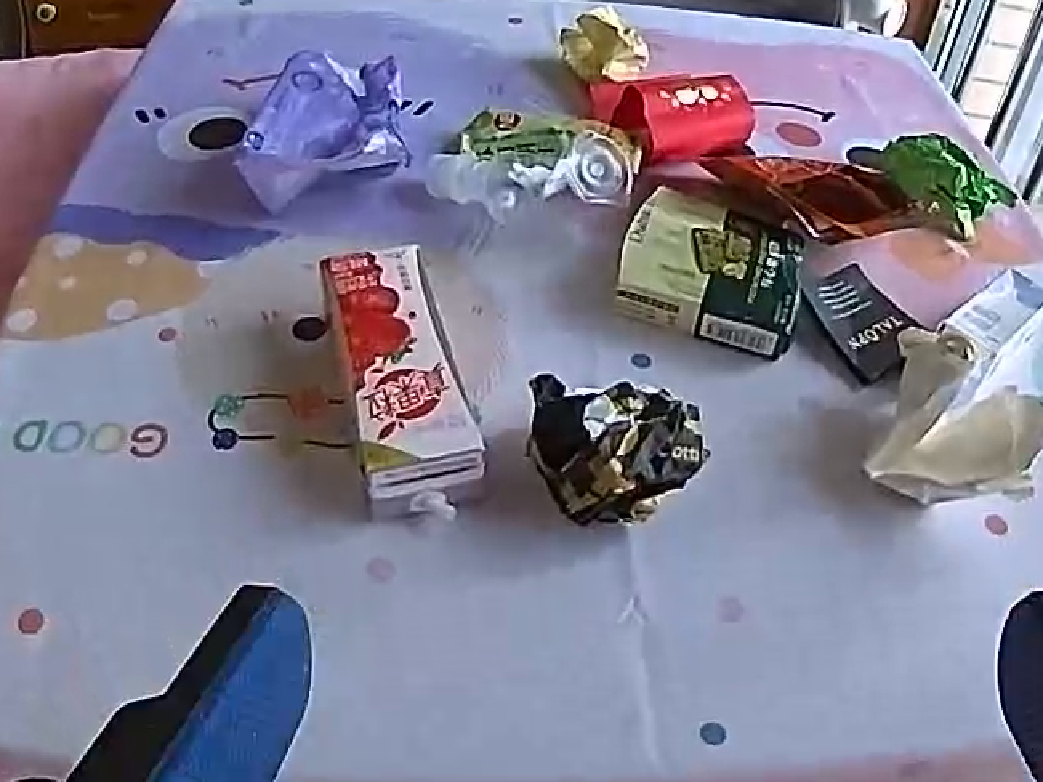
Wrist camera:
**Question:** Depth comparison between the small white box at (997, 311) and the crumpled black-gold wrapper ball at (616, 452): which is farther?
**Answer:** The small white box

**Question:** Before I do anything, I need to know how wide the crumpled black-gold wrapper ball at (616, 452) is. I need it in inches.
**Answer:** 3.1 inches

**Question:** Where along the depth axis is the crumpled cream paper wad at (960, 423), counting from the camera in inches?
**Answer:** 17.8 inches

